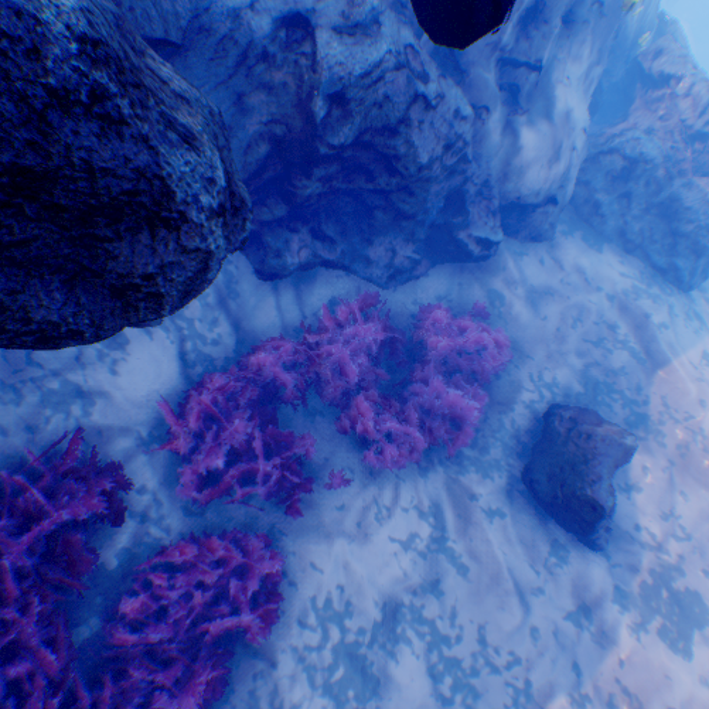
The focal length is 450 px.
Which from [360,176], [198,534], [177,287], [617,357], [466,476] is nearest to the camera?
[177,287]

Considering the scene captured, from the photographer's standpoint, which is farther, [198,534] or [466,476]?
[466,476]

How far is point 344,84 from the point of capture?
521 centimetres

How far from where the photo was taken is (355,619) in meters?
5.79

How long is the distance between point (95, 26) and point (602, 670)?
8.61m

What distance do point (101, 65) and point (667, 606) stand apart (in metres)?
9.35

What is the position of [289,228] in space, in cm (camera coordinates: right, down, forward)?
(-100, -196, 711)

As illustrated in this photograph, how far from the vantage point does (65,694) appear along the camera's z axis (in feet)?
12.2

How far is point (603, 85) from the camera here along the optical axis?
1178 cm

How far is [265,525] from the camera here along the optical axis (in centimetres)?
584

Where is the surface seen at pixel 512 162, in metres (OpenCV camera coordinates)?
(2.88, -3.48, 8.10)

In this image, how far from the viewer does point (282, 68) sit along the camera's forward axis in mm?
5185

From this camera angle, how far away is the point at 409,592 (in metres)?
6.17

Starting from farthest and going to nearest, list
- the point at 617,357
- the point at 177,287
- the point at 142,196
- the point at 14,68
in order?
the point at 617,357 > the point at 177,287 > the point at 142,196 > the point at 14,68

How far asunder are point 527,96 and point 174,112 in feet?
26.5

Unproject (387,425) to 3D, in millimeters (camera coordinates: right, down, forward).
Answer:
(489, 1039, 6629)

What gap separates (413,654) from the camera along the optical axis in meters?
5.88

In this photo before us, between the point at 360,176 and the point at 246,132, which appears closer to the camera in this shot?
the point at 246,132

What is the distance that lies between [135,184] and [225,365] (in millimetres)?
4543

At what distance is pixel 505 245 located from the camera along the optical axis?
940 centimetres

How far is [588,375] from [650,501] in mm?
2433

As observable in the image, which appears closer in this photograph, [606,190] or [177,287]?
[177,287]

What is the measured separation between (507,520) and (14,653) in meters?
6.15
